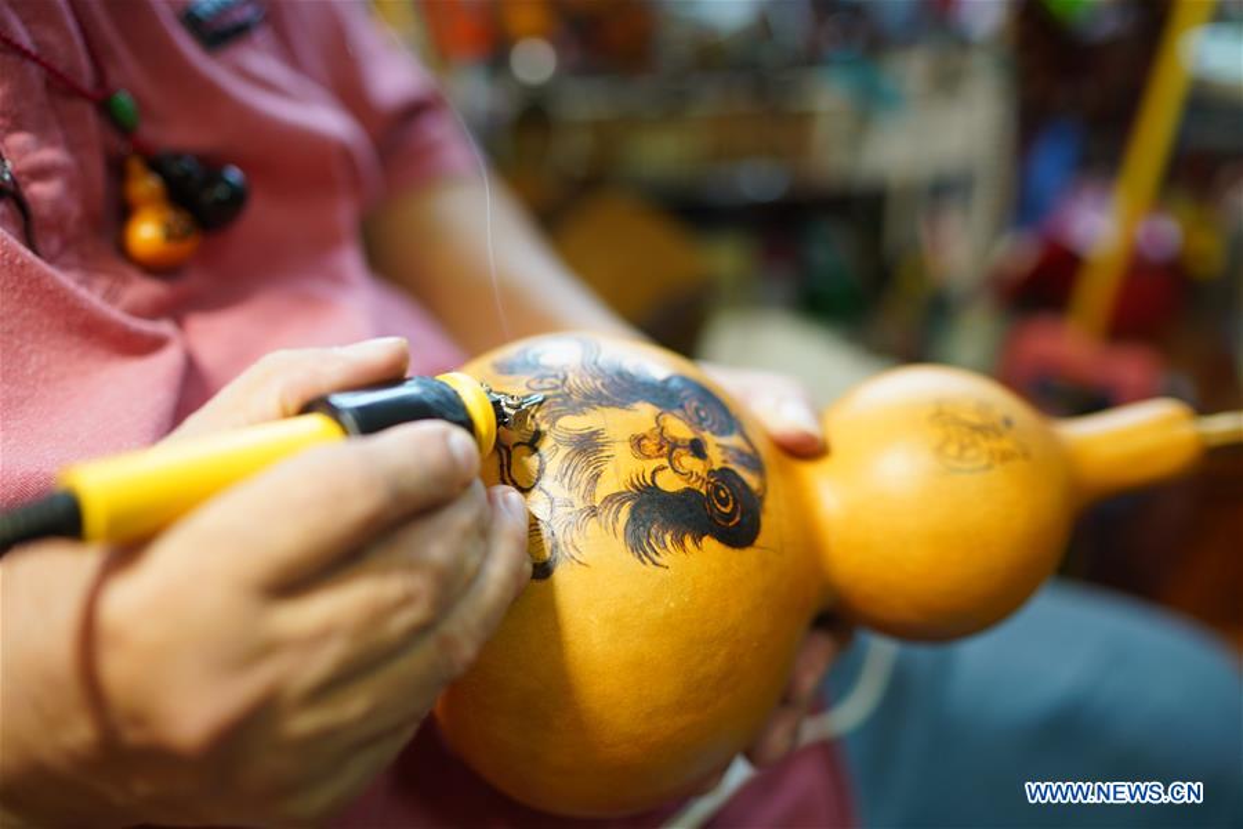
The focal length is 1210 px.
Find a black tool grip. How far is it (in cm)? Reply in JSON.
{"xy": [394, 405], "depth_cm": 34.7}
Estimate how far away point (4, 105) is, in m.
0.410
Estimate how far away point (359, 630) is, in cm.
31.9
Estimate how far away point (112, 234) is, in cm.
45.6
